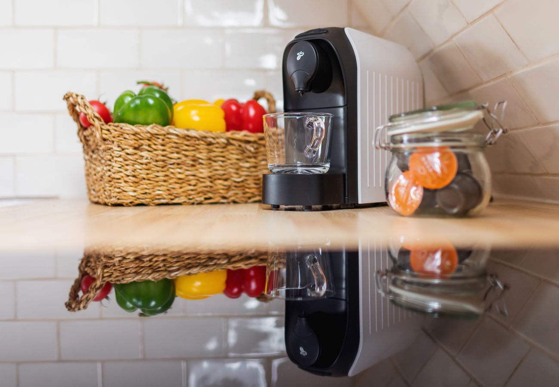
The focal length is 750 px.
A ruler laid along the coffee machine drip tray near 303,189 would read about 107 mm.
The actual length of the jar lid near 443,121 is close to 146 mm.
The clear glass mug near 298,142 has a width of 87 mm.
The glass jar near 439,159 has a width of 146 mm.
